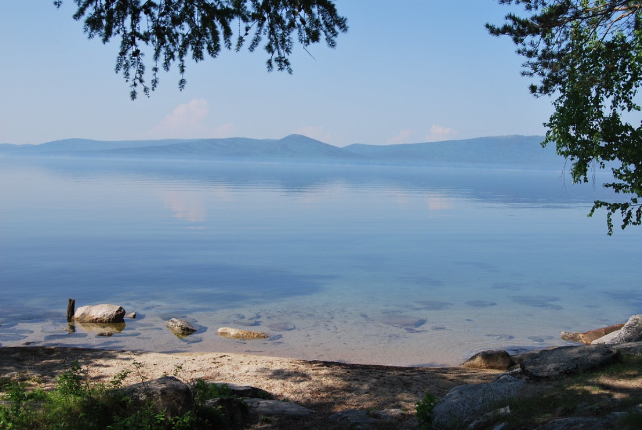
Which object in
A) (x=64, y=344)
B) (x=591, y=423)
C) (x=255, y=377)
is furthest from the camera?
(x=64, y=344)

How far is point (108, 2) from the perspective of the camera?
8.67 meters

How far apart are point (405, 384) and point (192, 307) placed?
9.56 meters

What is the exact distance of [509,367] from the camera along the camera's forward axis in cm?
1208

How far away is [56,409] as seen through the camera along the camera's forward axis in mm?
6289

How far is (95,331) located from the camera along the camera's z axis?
15.1m

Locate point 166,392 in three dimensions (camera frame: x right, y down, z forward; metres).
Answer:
(-1.77, 2.04, 6.67)

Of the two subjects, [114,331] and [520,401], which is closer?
[520,401]

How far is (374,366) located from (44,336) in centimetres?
841

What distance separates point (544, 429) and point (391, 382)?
15.5 feet

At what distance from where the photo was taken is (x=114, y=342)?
14312 millimetres

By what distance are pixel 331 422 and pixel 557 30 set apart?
940 cm

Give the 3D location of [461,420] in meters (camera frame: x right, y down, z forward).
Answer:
(1.61, 2.36, 6.68)

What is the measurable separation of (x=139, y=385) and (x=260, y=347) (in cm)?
747

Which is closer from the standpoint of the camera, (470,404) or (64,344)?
(470,404)

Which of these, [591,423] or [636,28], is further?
[636,28]

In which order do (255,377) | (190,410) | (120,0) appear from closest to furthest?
(190,410)
(120,0)
(255,377)

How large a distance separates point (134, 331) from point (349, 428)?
9554 millimetres

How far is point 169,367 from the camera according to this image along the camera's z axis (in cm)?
1090

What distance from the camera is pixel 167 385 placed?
6.77 metres

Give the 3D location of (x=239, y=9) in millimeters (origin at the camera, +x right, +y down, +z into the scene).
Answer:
(-1276, -3209, 9102)

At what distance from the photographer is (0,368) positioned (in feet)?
33.7

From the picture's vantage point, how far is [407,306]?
1892 cm
